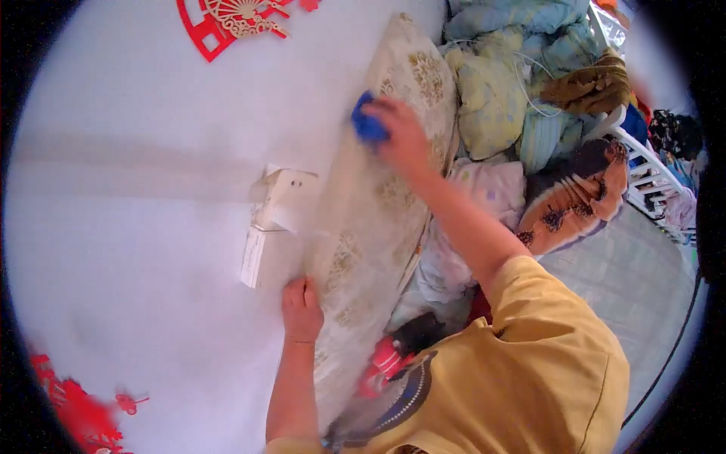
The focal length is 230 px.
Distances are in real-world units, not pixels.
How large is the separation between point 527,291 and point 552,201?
1.537 feet

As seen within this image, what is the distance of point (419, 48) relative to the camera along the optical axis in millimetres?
397

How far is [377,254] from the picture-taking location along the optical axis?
1.801ft

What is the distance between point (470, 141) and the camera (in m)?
0.68

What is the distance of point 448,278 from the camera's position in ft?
2.72

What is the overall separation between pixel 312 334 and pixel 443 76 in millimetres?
694

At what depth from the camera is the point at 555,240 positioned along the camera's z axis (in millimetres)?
486

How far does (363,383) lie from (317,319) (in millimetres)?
644

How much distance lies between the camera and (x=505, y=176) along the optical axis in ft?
2.19

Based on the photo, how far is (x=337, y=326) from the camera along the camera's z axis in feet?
1.78

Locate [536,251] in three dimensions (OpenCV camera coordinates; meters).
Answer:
(0.506, 0.077, 0.518)

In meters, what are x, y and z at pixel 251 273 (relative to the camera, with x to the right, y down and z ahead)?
(-0.152, 0.070, 0.301)

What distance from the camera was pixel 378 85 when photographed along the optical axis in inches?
14.87

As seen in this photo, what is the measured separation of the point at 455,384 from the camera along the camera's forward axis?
19.3cm

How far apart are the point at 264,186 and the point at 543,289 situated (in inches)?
14.35

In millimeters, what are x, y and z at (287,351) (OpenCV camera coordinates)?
(-141, 252, 398)
